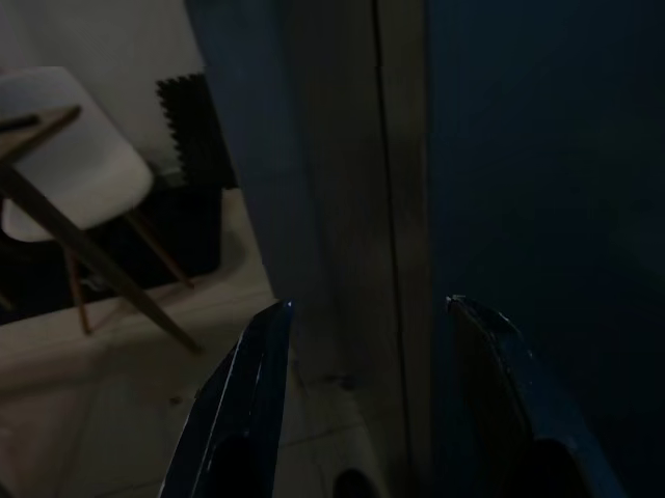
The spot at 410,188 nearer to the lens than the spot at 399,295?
yes

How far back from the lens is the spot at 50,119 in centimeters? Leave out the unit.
75.4

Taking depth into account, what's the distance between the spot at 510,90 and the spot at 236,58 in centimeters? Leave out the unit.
55.8

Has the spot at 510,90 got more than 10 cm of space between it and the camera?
yes

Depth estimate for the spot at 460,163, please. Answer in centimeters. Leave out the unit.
18.2

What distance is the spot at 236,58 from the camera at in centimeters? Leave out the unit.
63.6

